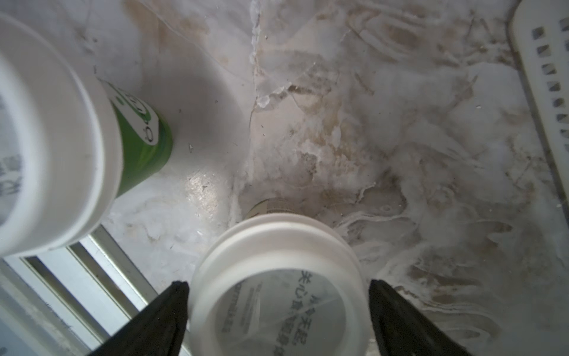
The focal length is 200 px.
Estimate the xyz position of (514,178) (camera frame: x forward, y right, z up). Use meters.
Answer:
(0.153, 0.180, -0.001)

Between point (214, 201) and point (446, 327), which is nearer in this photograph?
point (214, 201)

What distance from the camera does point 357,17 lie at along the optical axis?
0.126 m

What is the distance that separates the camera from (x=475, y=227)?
0.521 ft

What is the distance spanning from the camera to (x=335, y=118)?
13.6 centimetres

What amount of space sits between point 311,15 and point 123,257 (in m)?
0.200

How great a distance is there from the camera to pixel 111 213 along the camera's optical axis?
13.7cm

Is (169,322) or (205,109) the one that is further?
(205,109)

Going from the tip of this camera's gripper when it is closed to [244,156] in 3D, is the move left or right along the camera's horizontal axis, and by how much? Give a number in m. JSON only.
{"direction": "left", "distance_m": 0.025}

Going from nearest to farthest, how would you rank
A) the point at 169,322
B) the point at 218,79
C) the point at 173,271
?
the point at 169,322, the point at 218,79, the point at 173,271

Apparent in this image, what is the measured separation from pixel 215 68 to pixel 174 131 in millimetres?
46

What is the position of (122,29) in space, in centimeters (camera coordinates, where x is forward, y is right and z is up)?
(11.8, -9.4, 8.2)

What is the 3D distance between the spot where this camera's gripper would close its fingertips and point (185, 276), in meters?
0.091

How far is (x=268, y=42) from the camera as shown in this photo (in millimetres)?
125

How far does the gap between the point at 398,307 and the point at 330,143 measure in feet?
0.307

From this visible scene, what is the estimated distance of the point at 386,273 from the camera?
0.161m

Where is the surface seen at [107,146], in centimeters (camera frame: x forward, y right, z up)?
(6.2, -5.4, 0.9)

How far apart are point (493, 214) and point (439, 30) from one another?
13.6cm

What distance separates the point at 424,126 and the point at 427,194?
0.047m

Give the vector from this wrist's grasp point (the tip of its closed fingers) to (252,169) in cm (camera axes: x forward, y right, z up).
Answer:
(4.3, -2.0, 5.6)

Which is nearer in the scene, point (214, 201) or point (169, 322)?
point (169, 322)

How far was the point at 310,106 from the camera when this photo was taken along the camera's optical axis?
0.134 m

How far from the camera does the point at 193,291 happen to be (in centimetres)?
7.4

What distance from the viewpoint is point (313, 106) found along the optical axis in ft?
0.439

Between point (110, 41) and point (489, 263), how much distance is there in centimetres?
31.4

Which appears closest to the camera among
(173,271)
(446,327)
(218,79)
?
(218,79)

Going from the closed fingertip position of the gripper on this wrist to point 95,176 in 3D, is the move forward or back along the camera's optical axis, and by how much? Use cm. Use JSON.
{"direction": "back", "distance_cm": 3.4}
